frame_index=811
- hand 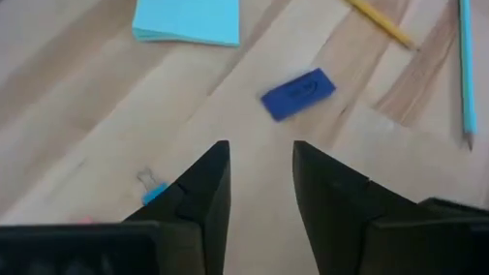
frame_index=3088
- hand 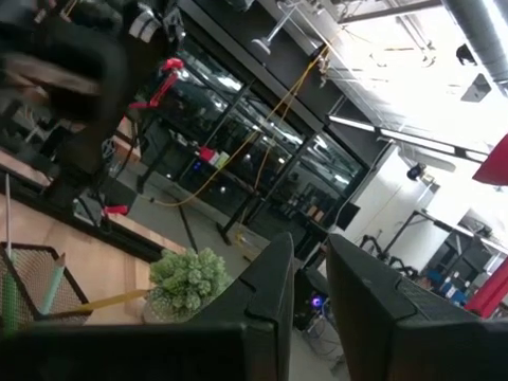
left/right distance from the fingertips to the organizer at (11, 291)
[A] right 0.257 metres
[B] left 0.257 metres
[B]
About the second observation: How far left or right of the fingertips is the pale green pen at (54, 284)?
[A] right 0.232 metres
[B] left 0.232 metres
[B]
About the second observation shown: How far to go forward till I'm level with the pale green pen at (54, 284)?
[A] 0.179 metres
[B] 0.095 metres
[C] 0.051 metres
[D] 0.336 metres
[A]
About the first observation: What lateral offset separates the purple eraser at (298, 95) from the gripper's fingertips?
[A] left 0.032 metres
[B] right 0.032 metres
[B]
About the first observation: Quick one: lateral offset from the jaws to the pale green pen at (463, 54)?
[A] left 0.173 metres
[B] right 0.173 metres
[B]
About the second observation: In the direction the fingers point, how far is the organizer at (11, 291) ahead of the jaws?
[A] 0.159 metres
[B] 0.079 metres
[A]
